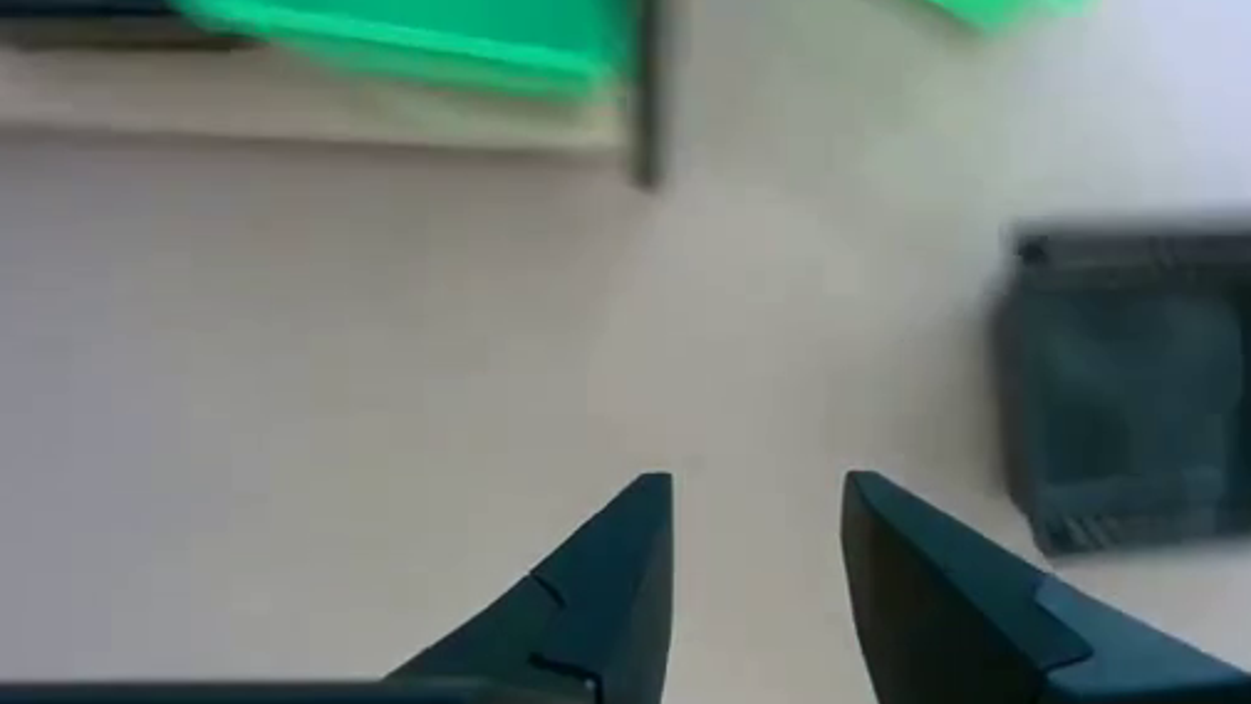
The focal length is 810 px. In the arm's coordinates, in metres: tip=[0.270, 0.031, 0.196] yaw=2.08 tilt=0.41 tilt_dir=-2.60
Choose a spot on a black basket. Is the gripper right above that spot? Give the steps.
Black basket: at (1232, 358)
Spot straight below the gripper: (736, 456)
Error right in the picture ≈ 0.204 m
Error up in the picture ≈ 0.041 m
Picture right, in the arm's axes = (cos(yaw), sin(yaw)) = (cos(2.08), sin(2.08)) = (-0.487, 0.873)
Picture up, in the arm's axes = (-sin(yaw), cos(yaw)) = (-0.873, -0.487)
Move = error right × picture right + error up × picture up = 0.204 × (-0.487, 0.873) + 0.041 × (-0.873, -0.487) = (-0.135, 0.158) m
Goal = tip + move = (0.270, 0.031) + (-0.135, 0.158) = (0.135, 0.189) m
Length of the move = √((-0.135)² + 0.158²) = 0.208 m
Lined up (within 0.02 m)? 0.208 ≥ 0.02, so no
